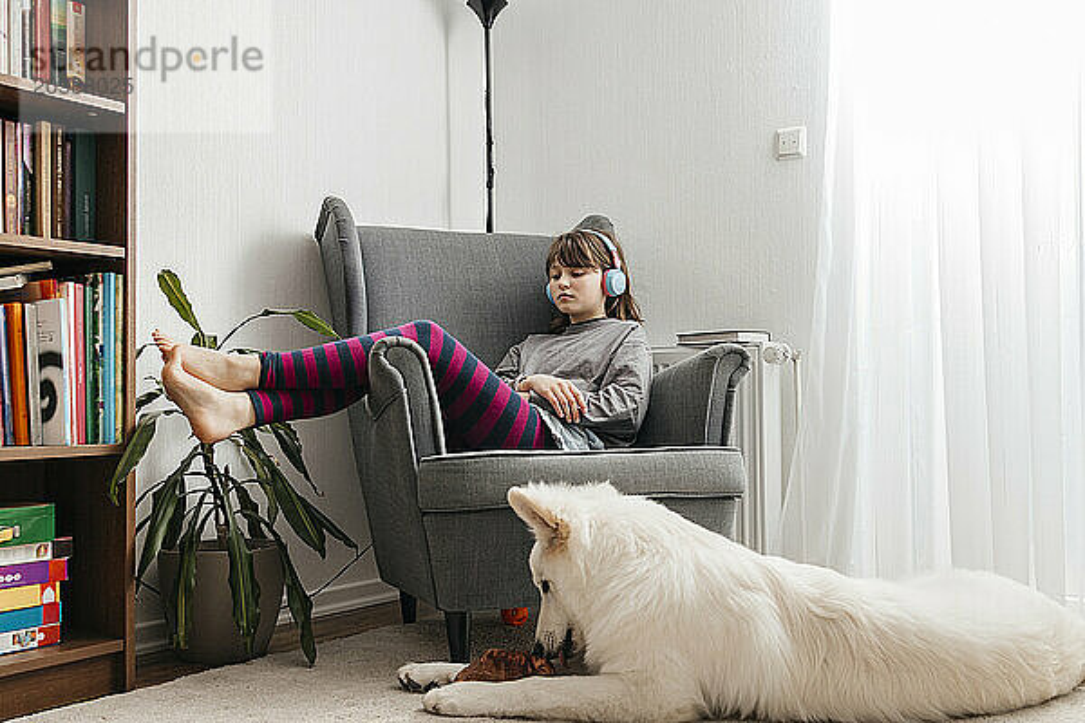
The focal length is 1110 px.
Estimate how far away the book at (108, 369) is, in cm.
211.5
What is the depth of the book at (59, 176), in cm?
215.2
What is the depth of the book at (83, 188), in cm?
219.1
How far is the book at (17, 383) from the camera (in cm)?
203.9
